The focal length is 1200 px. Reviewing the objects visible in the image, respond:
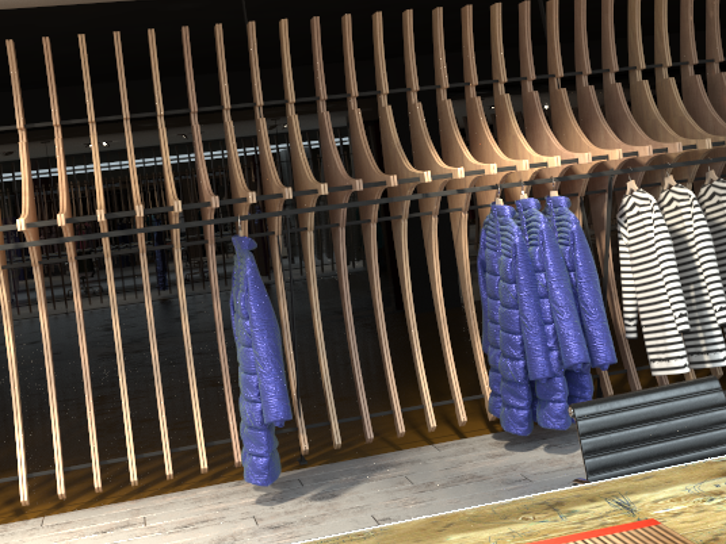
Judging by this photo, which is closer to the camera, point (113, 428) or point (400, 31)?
point (113, 428)

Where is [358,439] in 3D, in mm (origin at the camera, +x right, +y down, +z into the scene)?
(-21, 1012, 7455)

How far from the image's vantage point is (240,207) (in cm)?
663

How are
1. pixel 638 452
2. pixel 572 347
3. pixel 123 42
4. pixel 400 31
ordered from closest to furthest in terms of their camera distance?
pixel 638 452
pixel 572 347
pixel 123 42
pixel 400 31

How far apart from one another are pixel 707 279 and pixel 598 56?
819cm

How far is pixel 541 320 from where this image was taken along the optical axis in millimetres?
6258

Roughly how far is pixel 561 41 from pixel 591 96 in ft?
22.1

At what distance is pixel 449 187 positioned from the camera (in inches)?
284

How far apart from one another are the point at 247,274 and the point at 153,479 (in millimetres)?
1782

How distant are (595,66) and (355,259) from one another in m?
3.65

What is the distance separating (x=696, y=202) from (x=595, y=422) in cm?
341

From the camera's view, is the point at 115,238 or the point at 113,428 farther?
the point at 115,238

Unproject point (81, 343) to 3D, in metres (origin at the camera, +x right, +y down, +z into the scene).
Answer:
(-1.51, 0.38, 6.74)

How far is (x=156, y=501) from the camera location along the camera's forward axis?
655cm

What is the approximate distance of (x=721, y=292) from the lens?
626cm

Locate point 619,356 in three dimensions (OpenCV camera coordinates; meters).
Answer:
(1.96, 0.65, 9.10)

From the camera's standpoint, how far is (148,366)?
12.2 metres

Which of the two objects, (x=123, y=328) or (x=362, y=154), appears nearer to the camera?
(x=362, y=154)

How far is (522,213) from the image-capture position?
6.47 m

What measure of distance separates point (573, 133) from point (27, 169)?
3081 millimetres

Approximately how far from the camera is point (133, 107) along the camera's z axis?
42.7 ft

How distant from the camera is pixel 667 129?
278 inches

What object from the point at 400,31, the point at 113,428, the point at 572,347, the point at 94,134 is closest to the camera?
the point at 572,347
